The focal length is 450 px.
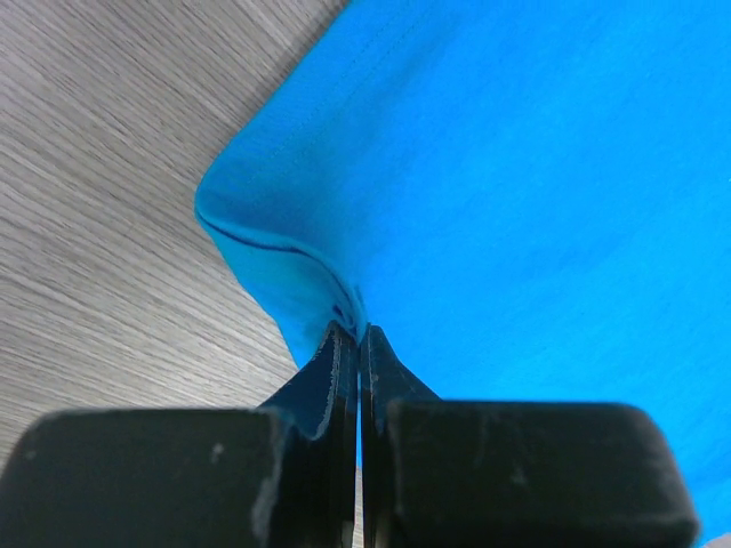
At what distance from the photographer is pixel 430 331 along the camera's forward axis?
21.1 cm

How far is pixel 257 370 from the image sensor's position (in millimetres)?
191

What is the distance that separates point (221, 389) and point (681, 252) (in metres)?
0.248

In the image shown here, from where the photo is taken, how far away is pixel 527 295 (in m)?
0.220

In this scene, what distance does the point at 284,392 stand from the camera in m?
0.086

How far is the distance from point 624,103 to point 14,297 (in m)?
0.242

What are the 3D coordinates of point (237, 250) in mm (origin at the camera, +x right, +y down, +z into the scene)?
(-46, -9, 160)

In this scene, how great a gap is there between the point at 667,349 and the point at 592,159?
16.2 centimetres

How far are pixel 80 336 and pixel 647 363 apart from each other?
30.9 cm

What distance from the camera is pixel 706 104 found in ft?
0.660

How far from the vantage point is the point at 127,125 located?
0.439 feet

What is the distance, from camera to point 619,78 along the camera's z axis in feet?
0.592

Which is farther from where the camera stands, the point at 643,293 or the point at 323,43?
the point at 643,293

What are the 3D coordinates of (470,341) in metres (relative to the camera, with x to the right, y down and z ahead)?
(0.051, 0.032, 0.222)

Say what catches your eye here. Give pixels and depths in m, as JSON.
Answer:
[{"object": "bright blue t-shirt", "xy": [514, 171], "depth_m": 0.185}]

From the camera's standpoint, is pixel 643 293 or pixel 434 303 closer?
pixel 434 303

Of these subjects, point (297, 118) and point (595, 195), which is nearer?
point (297, 118)

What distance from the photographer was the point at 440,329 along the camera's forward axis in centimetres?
21.2
